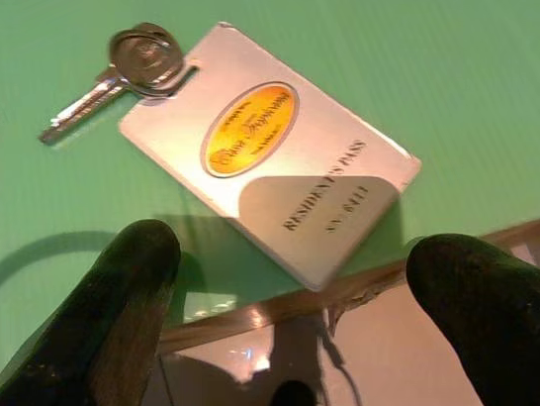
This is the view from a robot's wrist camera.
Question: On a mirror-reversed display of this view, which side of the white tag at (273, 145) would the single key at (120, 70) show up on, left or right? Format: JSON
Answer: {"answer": "right"}

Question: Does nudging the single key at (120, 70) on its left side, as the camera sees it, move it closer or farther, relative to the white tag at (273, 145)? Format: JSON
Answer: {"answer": "closer"}

